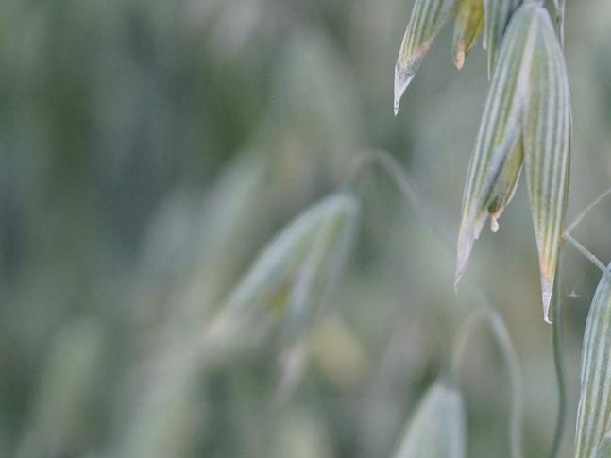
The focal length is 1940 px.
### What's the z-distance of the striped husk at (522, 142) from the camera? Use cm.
Maybe 14.7 cm.

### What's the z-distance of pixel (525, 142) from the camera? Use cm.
Maybe 14.6 cm.

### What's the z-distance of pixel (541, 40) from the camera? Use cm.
Maybe 14.6 cm.

